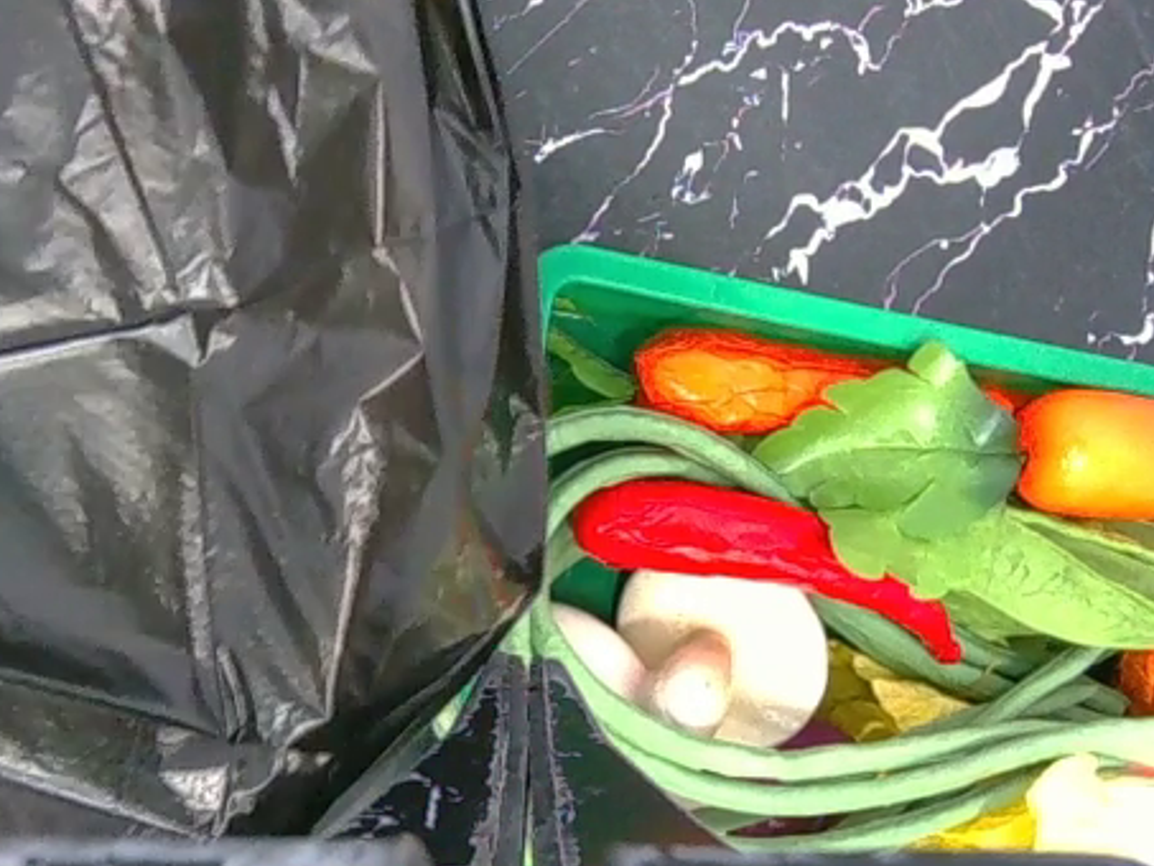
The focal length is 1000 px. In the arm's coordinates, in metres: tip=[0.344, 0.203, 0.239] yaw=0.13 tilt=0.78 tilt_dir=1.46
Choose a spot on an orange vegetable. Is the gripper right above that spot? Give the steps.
Orange vegetable: pixel (1106, 454)
Where the gripper would land: (395, 533)
Offset right in the image ≈ 0.238 m
Offset up in the image ≈ 0.029 m
Image right, in the arm's axes = (cos(yaw), sin(yaw)) = (cos(0.13), sin(0.13)) = (0.992, 0.130)
Image up, in the arm's axes = (-sin(yaw), cos(yaw)) = (-0.130, 0.992)
Move = offset right × image right + offset up × image up = 0.238 × (0.992, 0.130) + 0.029 × (-0.130, 0.992) = (0.232, 0.060) m
New position = tip + move = (0.344, 0.203) + (0.232, 0.060) = (0.576, 0.263) m
Distance to move = √(0.232² + 0.060²) = 0.240 m
Lined up (within 0.02 m)? 0.240 ≥ 0.02, so no
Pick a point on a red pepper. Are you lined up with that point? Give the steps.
Red pepper: pixel (648, 523)
Where the gripper would land: (395, 533)
Offset right in the image ≈ 0.078 m
Offset up in the image ≈ 0.007 m
Image right, in the arm's axes = (cos(yaw), sin(yaw)) = (cos(0.13), sin(0.13)) = (0.992, 0.130)
Image up, in the arm's axes = (-sin(yaw), cos(yaw)) = (-0.130, 0.992)
Move = offset right × image right + offset up × image up = 0.078 × (0.992, 0.130) + 0.007 × (-0.130, 0.992) = (0.076, 0.017) m
New position = tip + move = (0.344, 0.203) + (0.076, 0.017) = (0.420, 0.220) m
Distance to move = √(0.076² + 0.017²) = 0.078 m
Lined up (within 0.02 m)? 0.078 ≥ 0.02, so no
